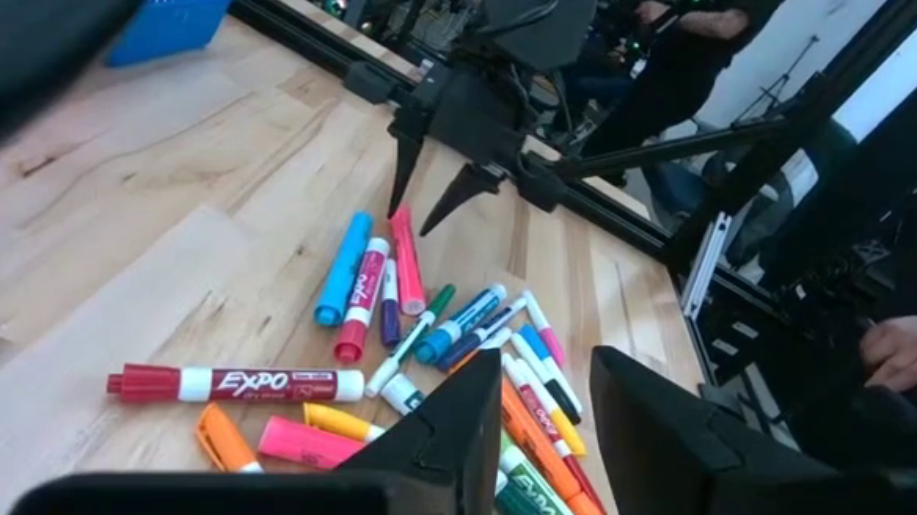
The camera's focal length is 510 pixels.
<question>Suppose the red marker at (146, 382) is moved to where the blue marker at (332, 305) now sits. Which way does it go in the image, left or right?</question>
<answer>right</answer>
<question>Which way, right or left in the camera view, would the green marker at (391, 365) need to slide to close the horizontal gap with the red marker at (146, 382)?</question>
<answer>left</answer>
<question>To close up the packing gap between the gripper and the purple marker at (391, 292), which direction should the purple marker at (391, 292) be pushed, as seen from the camera, left or right?</question>
<answer>right</answer>
